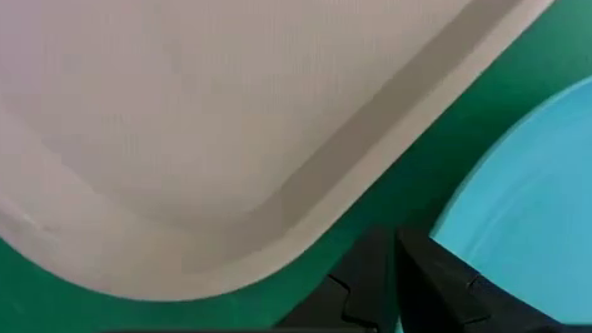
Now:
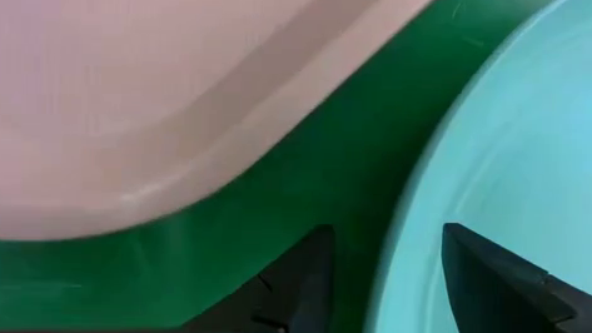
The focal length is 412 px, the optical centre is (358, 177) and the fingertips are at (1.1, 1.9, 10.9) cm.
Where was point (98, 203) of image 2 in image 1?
[233, 264]
